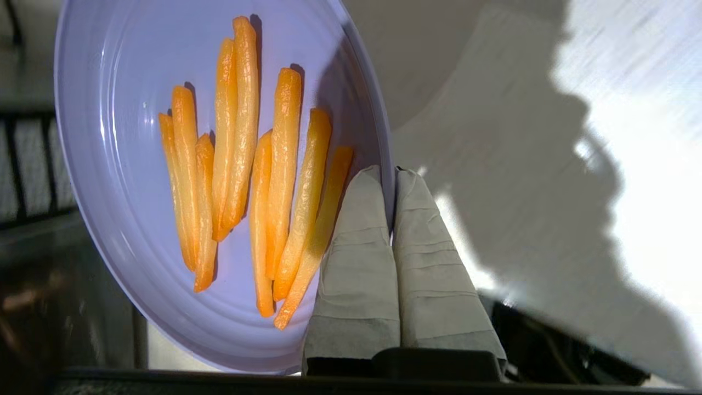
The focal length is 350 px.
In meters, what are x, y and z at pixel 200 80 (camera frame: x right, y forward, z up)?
(-0.075, 0.173, 0.059)

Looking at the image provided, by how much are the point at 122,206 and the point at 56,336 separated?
21.0 cm

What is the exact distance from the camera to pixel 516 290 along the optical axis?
24.3 cm

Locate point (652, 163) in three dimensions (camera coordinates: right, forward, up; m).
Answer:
(0.167, 0.193, 0.020)

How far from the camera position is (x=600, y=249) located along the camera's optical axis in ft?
0.70

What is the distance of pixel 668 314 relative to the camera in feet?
0.68

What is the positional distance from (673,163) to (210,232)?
0.25m

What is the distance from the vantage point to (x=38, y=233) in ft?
0.88

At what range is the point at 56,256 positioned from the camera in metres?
0.29

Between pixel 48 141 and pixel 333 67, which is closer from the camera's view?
pixel 333 67

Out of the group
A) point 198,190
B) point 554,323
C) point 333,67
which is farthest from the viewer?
point 554,323

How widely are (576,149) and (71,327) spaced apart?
43.9 centimetres

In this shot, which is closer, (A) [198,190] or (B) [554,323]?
(A) [198,190]

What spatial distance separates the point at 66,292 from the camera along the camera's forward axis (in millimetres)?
308

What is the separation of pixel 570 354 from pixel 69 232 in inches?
15.66

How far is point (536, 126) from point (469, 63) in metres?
0.06

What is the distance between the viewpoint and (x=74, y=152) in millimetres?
194

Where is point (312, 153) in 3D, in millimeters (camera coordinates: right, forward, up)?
(-17, 143, 19)

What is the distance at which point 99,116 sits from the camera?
195mm

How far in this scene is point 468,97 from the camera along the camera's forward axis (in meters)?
0.23

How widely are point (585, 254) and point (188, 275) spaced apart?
0.783 feet

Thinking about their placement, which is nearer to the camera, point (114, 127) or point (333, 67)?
point (333, 67)

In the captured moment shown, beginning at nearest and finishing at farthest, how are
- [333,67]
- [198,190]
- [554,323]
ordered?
[333,67] → [198,190] → [554,323]
